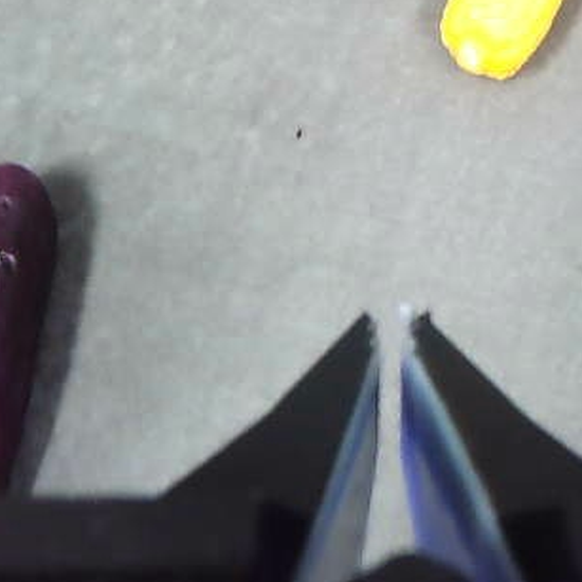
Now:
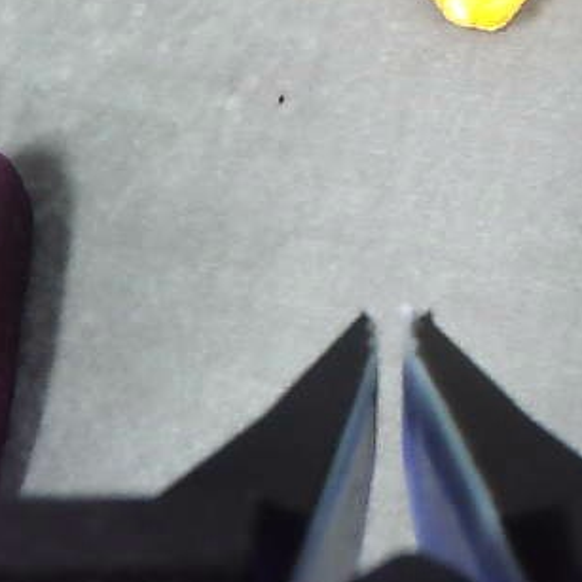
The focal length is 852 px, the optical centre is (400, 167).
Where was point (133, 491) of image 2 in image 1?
[136, 492]
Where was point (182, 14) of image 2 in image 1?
[209, 50]
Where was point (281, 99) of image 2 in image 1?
[299, 134]
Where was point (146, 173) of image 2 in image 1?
[167, 197]
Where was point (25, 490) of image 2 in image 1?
[34, 493]
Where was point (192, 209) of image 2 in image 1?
[209, 233]
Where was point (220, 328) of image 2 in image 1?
[230, 348]
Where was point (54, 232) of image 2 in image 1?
[75, 249]
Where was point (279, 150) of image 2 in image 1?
[295, 182]
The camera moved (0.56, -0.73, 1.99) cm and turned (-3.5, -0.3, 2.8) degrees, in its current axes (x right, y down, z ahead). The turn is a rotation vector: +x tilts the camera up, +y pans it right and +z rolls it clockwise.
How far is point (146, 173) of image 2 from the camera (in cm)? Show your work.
Match in image 1: (167, 197)
Lens distortion: small
Without the rotation = (167, 197) rotated by (3.5, 0.3, -2.8) degrees = (172, 156)
Disparity in x = 172 - 146 = 26 px
Pixels from centre = 172 - 400 = -228 px
Depth = (focal length × move right - pixels from centre × move ahead) / disparity = (852 × 0.56 - (-228) × 1.99) / 26 = (477.12 - (-453.72)) / 26 = 930.84 / 26 = 35.8 cm
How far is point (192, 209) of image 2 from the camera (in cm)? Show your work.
Match in image 1: (209, 233)
Lens distortion: small
Without the rotation = (209, 233) rotated by (3.5, 0.3, -2.8) degrees = (216, 190)
Disparity in x = 216 - 192 = 24 px
Pixels from centre = 216 - 400 = -184 px
Depth = (focal length × move right - pixels from centre × move ahead) / disparity = (852 × 0.56 - (-184) × 1.99) / 24 = (477.12 - (-366.16)) / 24 = 843.28 / 24 = 35.1 cm
